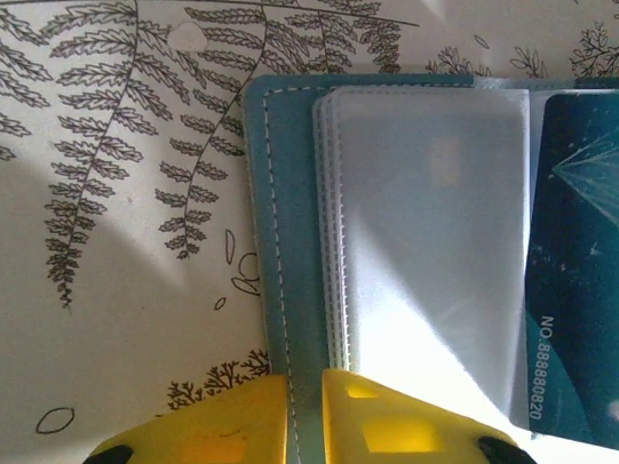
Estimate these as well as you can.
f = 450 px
Prompt: 44mm: is the card holder at (430, 334) farther than that from the camera?
[A] Yes
[B] No
Response: [A] Yes

Prompt: What distance separates the spot at pixel (66, 66) from the camera?
[A] 76mm
[B] 117mm
Response: [A] 76mm

Prompt: Can you tell if the spot at pixel (160, 168) is more than 40mm away from the camera?
[A] No
[B] Yes
Response: [B] Yes

Prompt: I'd like the distance from the camera to the spot at pixel (179, 373).
[A] 55mm
[B] 88mm
Response: [B] 88mm

Prompt: Between the spot at pixel (175, 399) and the spot at pixel (598, 18), what's closest to the camera?
[A] the spot at pixel (598, 18)
[B] the spot at pixel (175, 399)
Response: [B] the spot at pixel (175, 399)

Prompt: Camera-to-spot at pixel (24, 39) range?
[A] 159mm
[B] 73mm
Response: [B] 73mm

Prompt: How far away from the viewer does the spot at pixel (161, 385) sit?
[A] 86mm
[B] 27mm
[C] 153mm
[D] 49mm
Response: [A] 86mm

